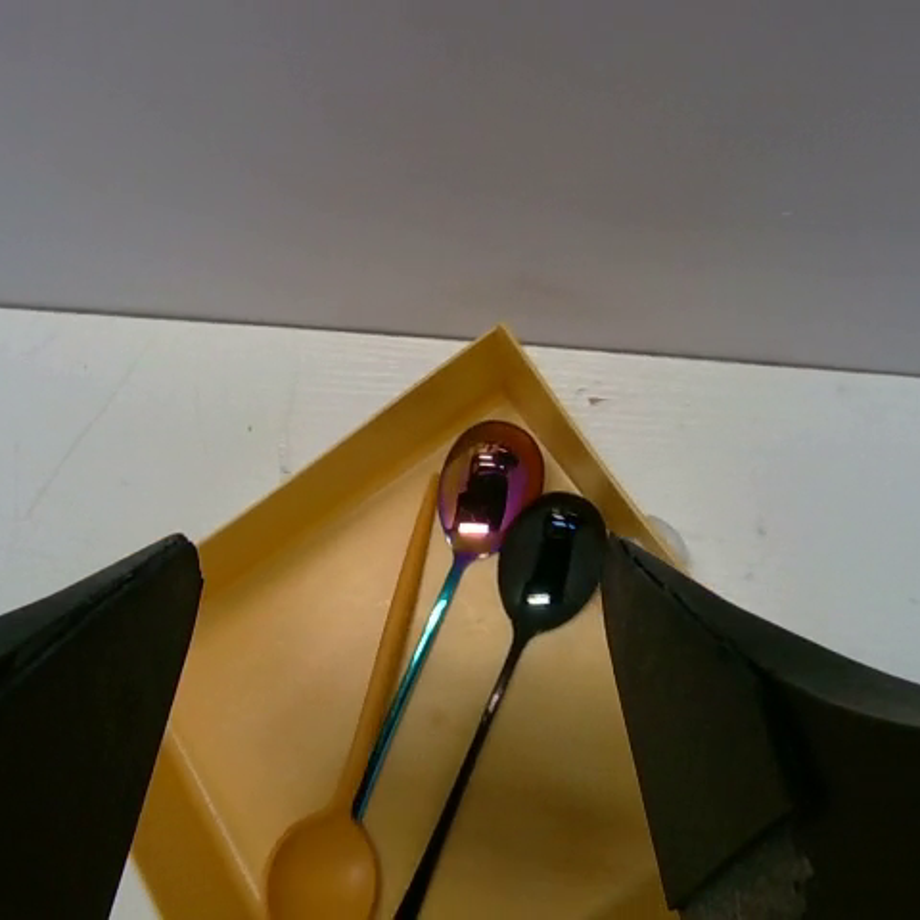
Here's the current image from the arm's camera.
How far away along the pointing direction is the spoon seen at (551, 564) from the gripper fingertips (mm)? 68 mm
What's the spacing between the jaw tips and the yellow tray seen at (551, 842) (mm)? 175 mm
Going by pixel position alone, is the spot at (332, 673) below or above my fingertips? below
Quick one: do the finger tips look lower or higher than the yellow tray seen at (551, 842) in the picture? higher
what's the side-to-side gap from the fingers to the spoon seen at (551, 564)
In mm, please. right: 51 mm
